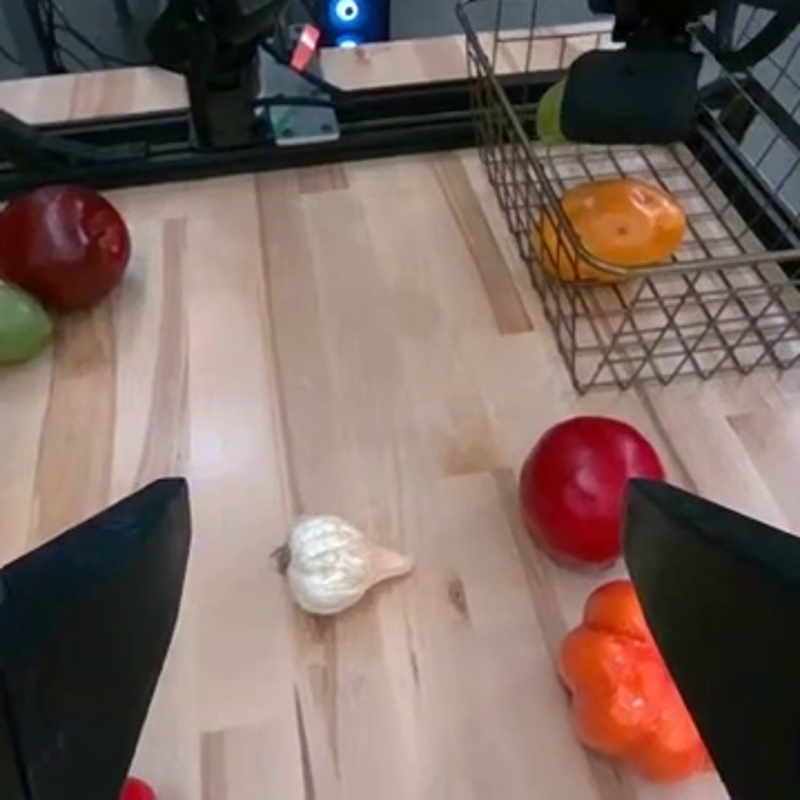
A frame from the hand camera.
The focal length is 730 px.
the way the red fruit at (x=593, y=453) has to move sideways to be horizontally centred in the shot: left.
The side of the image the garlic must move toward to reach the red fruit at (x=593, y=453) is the right.
